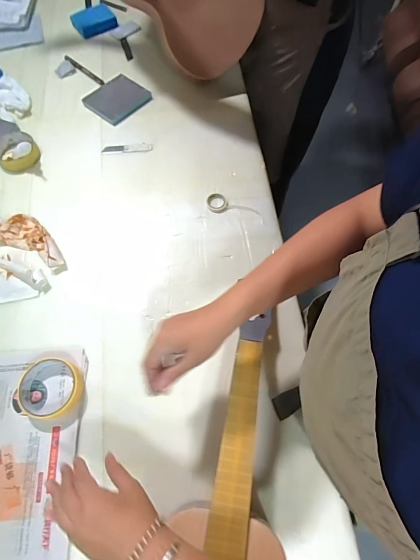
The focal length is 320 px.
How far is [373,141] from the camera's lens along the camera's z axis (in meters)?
1.79

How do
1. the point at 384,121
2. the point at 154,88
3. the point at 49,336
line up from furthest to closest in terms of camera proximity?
the point at 384,121 > the point at 154,88 > the point at 49,336

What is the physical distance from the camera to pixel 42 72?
2.599 feet

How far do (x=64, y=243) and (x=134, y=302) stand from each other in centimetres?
17.2

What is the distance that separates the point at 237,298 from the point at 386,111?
1.86 meters

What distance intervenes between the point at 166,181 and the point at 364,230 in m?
0.42

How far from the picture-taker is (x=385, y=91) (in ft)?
5.43

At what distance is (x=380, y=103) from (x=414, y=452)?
1998mm

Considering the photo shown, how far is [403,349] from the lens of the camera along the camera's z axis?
0.18 m

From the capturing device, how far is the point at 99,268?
1.858 ft

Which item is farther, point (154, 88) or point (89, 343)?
point (154, 88)

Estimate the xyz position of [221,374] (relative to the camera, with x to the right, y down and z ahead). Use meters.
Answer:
(0.018, 0.146, 0.485)

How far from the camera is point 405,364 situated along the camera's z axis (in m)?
0.18

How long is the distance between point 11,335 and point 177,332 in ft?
1.08

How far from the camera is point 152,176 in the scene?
65.2 cm

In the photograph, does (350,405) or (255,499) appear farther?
(255,499)

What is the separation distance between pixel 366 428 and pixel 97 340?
1.391ft

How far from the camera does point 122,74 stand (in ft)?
2.53

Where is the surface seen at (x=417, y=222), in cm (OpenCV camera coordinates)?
(13.4, -3.7, 20.5)

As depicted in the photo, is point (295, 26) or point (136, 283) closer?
point (136, 283)

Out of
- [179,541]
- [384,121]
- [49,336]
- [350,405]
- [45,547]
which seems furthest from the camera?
[384,121]

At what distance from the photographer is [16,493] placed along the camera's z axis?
1.369 feet

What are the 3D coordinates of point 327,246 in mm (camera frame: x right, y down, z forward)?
(129, -37, 350)
